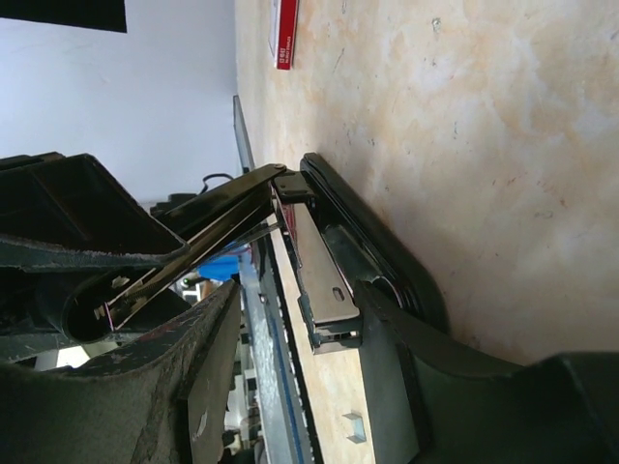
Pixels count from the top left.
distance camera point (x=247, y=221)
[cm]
21.6

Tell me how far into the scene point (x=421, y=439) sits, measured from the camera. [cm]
6.9

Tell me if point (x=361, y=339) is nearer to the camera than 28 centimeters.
Yep

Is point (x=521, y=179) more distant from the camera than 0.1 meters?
Nope

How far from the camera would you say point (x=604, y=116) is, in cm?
6.5

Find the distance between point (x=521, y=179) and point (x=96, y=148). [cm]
88.2

